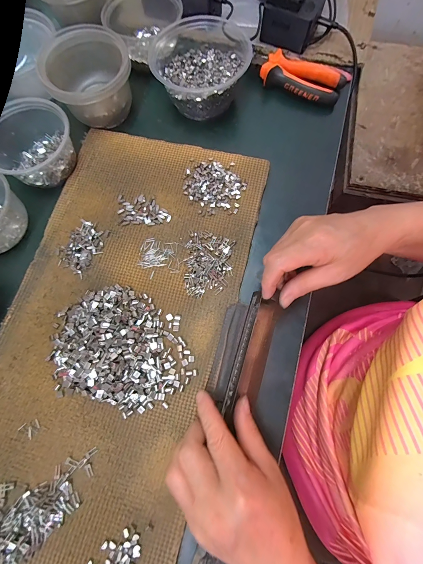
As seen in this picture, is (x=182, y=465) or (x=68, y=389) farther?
(x=68, y=389)

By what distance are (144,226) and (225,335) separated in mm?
173

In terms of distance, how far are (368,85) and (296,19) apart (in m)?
0.152

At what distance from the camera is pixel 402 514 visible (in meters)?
0.156

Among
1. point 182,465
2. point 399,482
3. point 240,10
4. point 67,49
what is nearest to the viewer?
point 399,482

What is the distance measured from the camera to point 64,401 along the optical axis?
27.0 cm

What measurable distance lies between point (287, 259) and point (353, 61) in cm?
39.4

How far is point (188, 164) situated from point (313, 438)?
39.2 cm

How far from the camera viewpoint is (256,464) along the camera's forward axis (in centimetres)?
20.9

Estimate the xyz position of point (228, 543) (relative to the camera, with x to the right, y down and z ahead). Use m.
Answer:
(0.013, 0.189, 0.180)

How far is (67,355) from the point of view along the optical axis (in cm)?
27.5

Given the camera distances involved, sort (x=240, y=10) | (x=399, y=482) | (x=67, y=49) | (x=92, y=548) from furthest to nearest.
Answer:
1. (x=240, y=10)
2. (x=67, y=49)
3. (x=92, y=548)
4. (x=399, y=482)

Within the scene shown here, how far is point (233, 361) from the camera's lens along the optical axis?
10.60 inches

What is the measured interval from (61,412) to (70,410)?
11mm

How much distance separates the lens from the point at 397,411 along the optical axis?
0.185m

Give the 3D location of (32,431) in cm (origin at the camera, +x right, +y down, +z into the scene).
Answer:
(-19.0, 15.8, 26.4)

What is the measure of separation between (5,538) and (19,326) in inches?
7.92

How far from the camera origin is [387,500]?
0.165 m

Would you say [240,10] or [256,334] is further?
[240,10]

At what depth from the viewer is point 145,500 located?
242 mm

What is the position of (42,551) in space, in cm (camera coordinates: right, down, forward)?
(-15.8, 25.1, 23.3)

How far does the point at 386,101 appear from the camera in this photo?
0.402 m

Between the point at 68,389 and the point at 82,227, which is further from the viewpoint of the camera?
the point at 82,227
